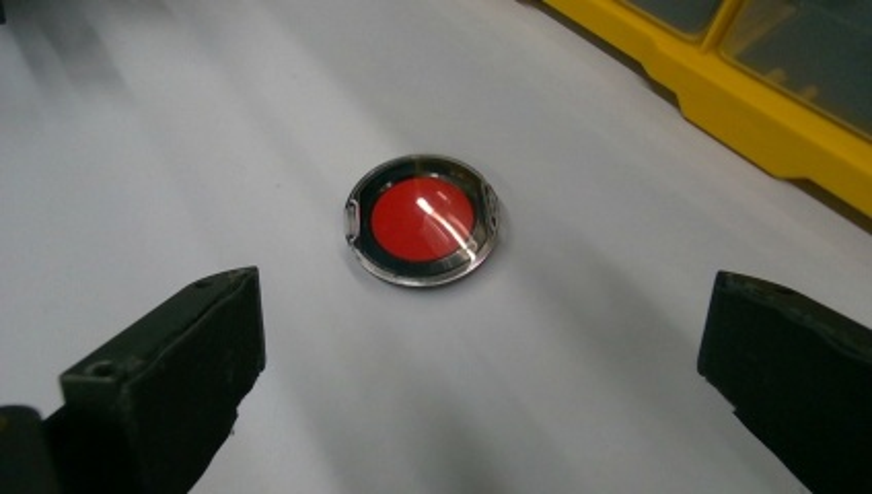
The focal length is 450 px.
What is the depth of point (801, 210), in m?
0.183
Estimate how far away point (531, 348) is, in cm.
15.6
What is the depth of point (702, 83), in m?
0.195
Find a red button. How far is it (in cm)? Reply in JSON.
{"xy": [422, 210], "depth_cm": 18.0}
